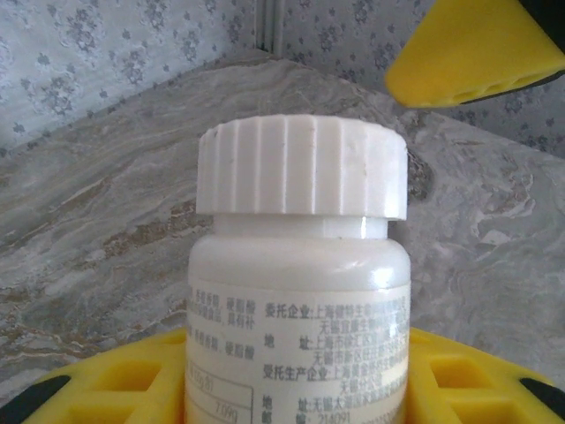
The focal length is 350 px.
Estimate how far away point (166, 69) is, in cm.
55.4
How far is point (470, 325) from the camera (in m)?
0.296
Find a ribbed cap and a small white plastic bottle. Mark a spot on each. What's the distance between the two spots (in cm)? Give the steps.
Ribbed cap: at (279, 163), depth ≈ 5.2 cm
Small white plastic bottle: at (298, 278), depth ≈ 5.0 cm
Difference across the image ≈ 1.7 cm
Depth difference = 5.2 − 5.0 = 0.2 cm
Distance = √(difference across the image² + depth difference²) = √(1.7² + 0.2²) = 1.7 cm
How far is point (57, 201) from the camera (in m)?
0.355
